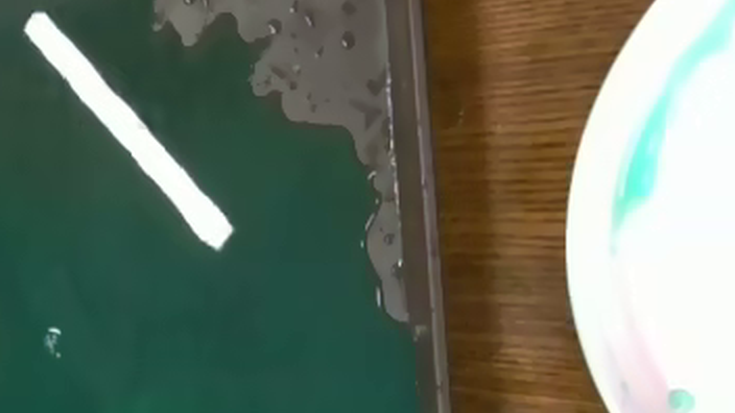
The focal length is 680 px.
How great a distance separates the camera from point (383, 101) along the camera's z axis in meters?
0.206

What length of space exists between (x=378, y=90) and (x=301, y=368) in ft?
0.297

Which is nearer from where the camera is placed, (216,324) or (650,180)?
(650,180)

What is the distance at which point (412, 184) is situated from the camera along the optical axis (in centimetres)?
20.4

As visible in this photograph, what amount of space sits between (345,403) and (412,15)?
0.389 feet

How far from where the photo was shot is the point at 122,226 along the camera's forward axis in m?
0.233

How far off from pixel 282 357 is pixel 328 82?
8.9 cm

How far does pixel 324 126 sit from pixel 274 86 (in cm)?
2.1

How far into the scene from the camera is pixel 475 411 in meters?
0.205

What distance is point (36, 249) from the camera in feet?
0.798

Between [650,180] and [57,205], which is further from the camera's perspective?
[57,205]

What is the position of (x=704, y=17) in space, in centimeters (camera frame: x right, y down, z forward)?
(7.3, -4.1, 16.4)

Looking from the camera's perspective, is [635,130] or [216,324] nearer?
[635,130]

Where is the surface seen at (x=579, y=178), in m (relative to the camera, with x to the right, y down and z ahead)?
(0.049, -0.006, 0.170)

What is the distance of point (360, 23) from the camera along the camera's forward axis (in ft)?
0.678

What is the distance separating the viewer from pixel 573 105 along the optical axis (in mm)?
194

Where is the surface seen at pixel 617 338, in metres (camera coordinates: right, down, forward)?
(0.063, 0.034, 0.183)

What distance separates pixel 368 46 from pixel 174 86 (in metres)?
0.068

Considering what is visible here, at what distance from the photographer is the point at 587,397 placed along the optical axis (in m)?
0.196

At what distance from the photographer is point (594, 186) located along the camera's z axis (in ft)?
0.566
